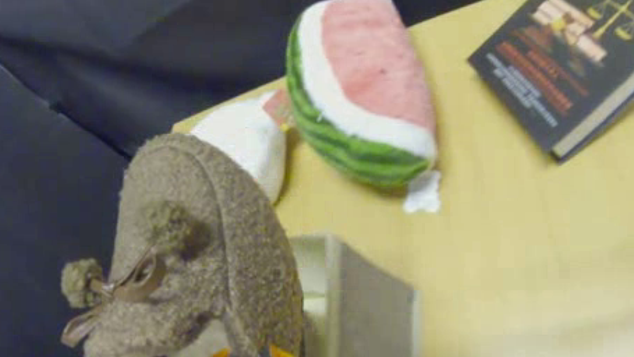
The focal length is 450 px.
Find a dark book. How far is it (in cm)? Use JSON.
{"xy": [613, 14], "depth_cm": 32.7}
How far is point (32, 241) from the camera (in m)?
0.895
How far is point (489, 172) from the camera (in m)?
0.428
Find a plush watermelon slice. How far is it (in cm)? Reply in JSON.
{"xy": [360, 94], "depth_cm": 43.8}
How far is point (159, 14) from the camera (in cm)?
80.0
